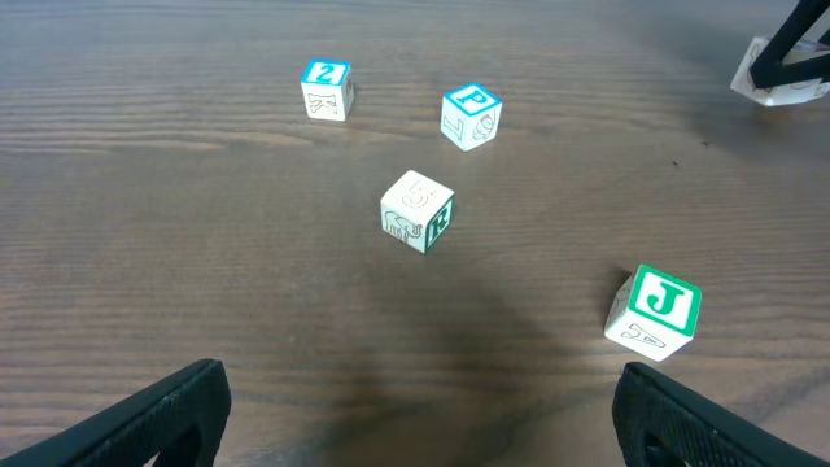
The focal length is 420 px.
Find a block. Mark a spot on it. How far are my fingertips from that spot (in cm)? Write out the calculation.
Where the fingertips would meet: at (414, 383), depth ≈ 9.5 cm
Block: at (652, 318), depth ≈ 19.1 cm
Forward = object depth - fingertip depth = 19.1 - 9.5 = 9.6 cm
Right of the fingertips ≈ 10.8 cm
Down from the fingertips ≈ 0.5 cm
Total distance = √(forward² + right² + down²) = √(9.6² + 10.8² + 0.5²) = 14.5 cm
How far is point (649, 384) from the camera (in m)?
0.082
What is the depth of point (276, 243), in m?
0.246
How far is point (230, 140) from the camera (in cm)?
29.7
